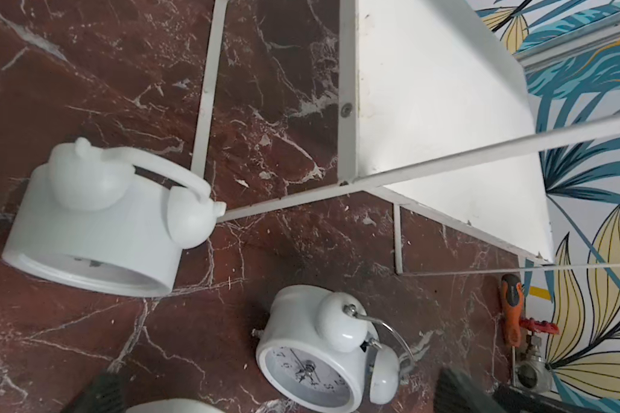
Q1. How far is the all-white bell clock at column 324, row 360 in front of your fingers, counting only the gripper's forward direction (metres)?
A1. About 0.121m, forward only.

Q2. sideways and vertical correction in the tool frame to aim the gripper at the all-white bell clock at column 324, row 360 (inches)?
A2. Shift 1.2in right and 5.8in down.

